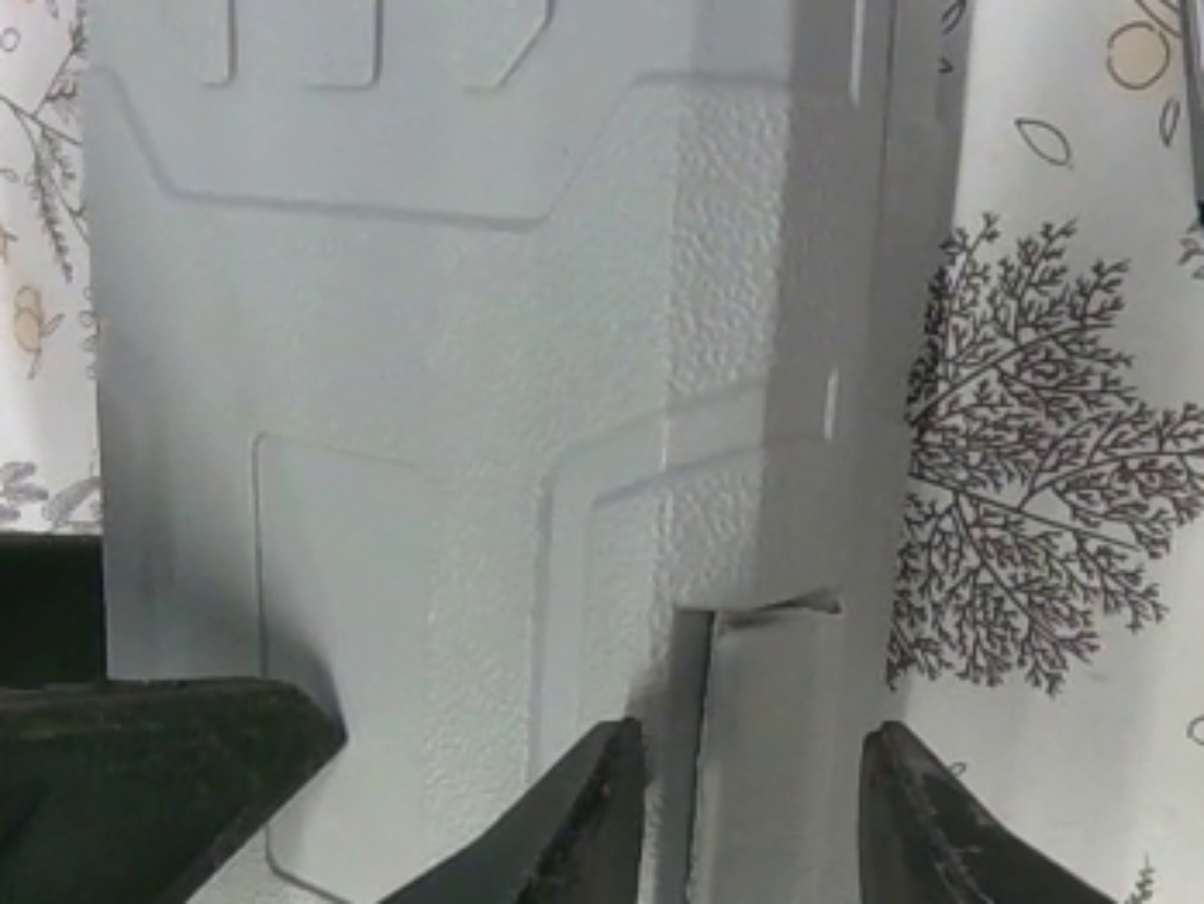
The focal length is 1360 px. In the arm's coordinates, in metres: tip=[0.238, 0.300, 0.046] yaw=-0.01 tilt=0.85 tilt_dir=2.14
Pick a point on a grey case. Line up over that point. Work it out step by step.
Grey case: pixel (519, 194)
Going straight down, the gripper lands at: (832, 717)
Offset right in the picture ≈ -0.027 m
Offset up in the picture ≈ 0.061 m
Picture right, in the arm's axes = (cos(yaw), sin(yaw)) = (cos(-0.01), sin(-0.01)) = (1.000, -0.010)
Picture up, in the arm's axes = (-sin(yaw), cos(yaw)) = (0.010, 1.000)
Move = offset right * picture right + offset up * picture up = -0.027 * (1.000, -0.010) + 0.061 * (0.010, 1.000) = (-0.026, 0.061) m
New position = tip + move = (0.238, 0.300) + (-0.026, 0.061) = (0.212, 0.361) m
Distance to move = sqrt((-0.026)^2 + 0.061^2) = 0.066 m
Lined up already (within 0.02 m)? 0.066 >= 0.02, so no
